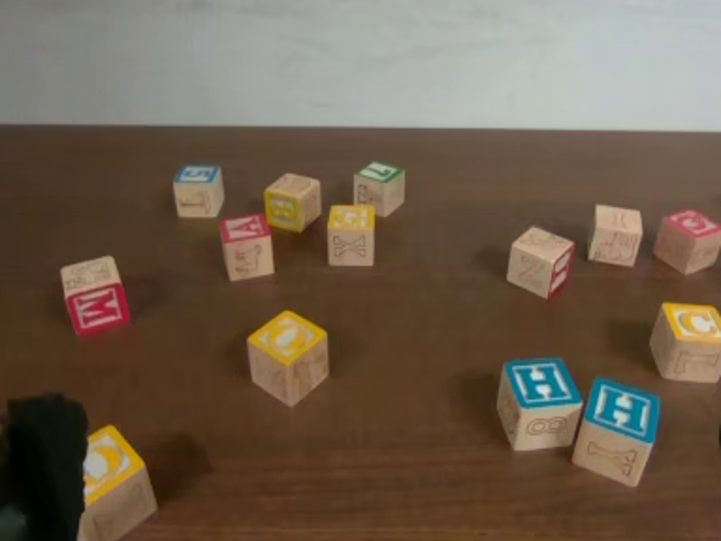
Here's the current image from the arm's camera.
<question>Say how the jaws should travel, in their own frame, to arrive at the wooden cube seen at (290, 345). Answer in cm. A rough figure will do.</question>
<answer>5 to the left, 13 down, 18 forward</answer>
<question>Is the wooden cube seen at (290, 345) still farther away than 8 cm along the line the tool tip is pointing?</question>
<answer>yep</answer>
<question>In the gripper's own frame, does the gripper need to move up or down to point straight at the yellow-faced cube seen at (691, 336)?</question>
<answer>down</answer>
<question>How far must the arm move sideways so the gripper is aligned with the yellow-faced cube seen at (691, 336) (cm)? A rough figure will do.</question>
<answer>16 to the right</answer>
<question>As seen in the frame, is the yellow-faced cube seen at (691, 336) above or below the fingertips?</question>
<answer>above</answer>
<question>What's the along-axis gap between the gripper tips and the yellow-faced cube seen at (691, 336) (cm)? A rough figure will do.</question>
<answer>19</answer>
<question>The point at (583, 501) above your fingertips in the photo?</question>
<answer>nope</answer>
